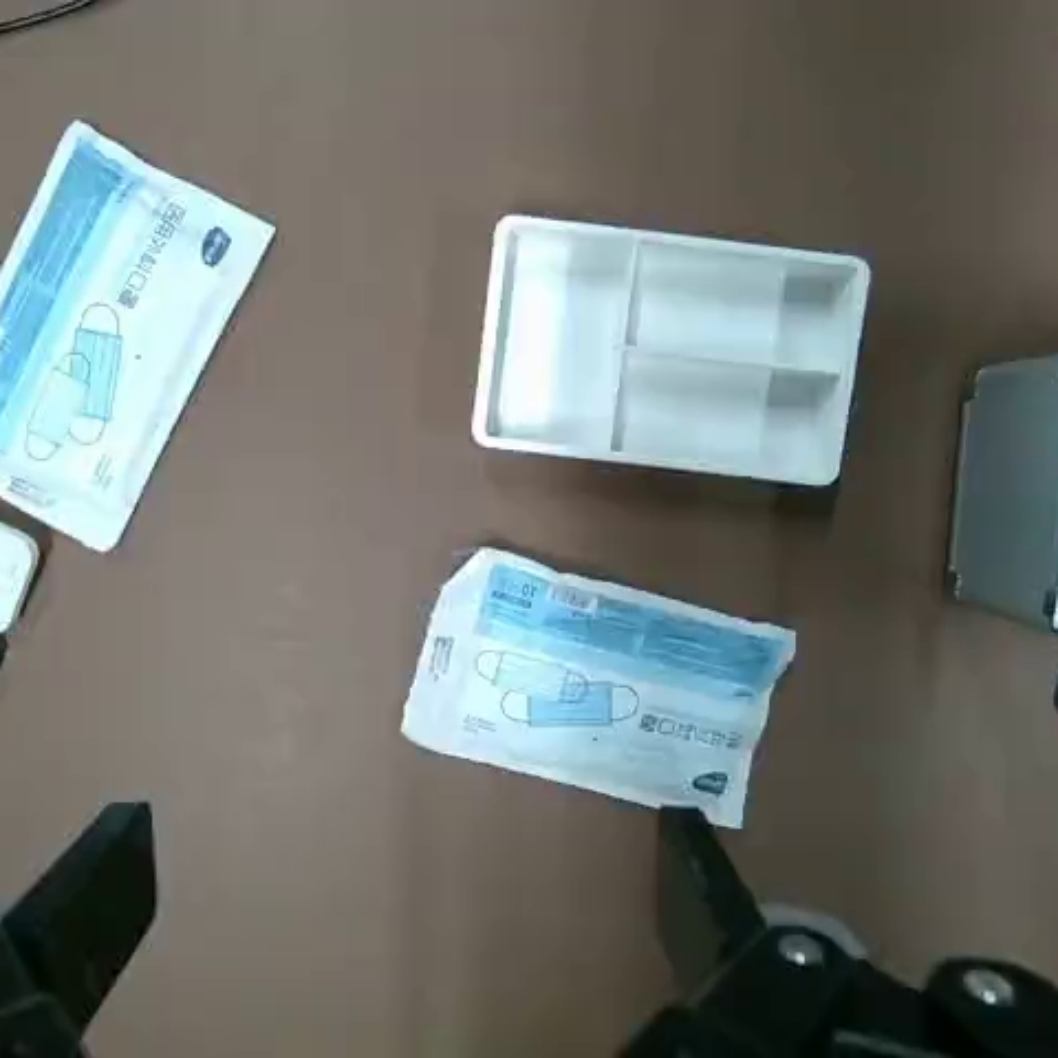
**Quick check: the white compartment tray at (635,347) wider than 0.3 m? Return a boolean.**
False

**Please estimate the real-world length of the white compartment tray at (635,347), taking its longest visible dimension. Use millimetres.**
237

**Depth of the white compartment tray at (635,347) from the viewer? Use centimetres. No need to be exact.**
56

